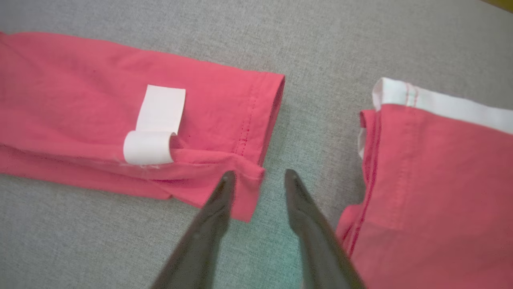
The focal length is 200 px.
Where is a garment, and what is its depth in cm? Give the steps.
Pixel: (75, 80)
Opposite edges: (116, 192), (143, 50)
Size in pixels = √((143 − 116)² + (192 − 50)²) = 145 px
Actual size ≈ 11.1 cm
Depth = focal length × actual size ÷ size in pixels = 200 × 11.1 ÷ 145 = 15.3 cm
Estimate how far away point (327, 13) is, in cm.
17.7
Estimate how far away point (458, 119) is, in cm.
9.5
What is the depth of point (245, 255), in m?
0.14
